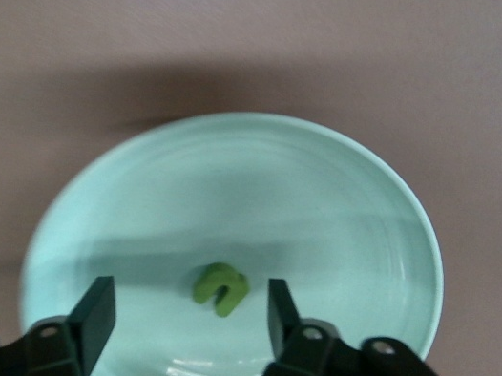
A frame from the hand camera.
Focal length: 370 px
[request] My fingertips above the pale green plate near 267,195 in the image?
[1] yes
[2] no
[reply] [2] no
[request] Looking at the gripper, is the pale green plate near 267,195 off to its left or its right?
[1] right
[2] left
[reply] [1] right
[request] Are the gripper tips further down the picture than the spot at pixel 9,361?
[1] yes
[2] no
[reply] [2] no
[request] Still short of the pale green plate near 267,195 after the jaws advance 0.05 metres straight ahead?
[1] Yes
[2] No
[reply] [2] No
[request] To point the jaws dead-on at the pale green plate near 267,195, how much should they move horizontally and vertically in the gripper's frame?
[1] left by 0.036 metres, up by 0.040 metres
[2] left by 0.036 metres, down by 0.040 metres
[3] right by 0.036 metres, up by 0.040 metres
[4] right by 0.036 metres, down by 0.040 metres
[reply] [3] right by 0.036 metres, up by 0.040 metres
